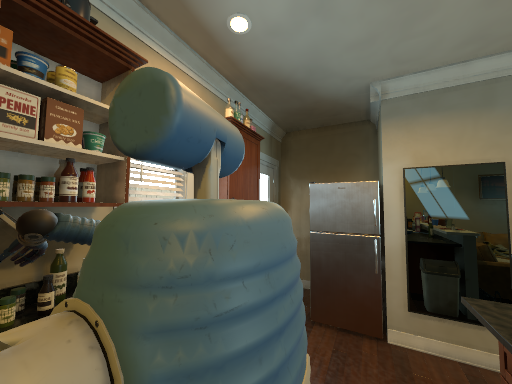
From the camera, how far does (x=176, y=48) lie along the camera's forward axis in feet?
5.749

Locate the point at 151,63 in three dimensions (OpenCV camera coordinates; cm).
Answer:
(-79.0, -97.1, 160.4)

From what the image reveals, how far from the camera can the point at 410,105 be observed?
221.7cm

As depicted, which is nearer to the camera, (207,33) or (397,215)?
(207,33)

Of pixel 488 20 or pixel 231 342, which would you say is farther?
pixel 488 20

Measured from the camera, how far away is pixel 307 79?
7.467 ft

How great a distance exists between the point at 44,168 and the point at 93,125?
347 mm

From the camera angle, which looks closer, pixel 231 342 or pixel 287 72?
pixel 231 342

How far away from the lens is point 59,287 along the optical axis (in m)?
1.008

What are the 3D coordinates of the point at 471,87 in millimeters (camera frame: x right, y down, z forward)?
(2032, -985, 2001)

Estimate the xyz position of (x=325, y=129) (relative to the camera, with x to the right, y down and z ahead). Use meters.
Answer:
(1.178, -1.059, 3.595)

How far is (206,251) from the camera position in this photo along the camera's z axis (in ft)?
0.610

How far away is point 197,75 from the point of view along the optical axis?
2.022 metres

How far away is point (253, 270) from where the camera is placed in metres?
0.205

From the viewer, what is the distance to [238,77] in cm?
225.3

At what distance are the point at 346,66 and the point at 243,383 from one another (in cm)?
249.5

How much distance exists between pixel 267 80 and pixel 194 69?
77.4 cm

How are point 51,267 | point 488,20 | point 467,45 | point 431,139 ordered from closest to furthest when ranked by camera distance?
point 51,267
point 488,20
point 467,45
point 431,139

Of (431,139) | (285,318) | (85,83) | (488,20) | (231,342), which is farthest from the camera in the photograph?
(431,139)

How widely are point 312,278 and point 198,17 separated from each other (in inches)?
106.94

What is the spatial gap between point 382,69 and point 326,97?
664 millimetres

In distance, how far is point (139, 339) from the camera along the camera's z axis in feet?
0.531

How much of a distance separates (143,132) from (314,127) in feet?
12.285
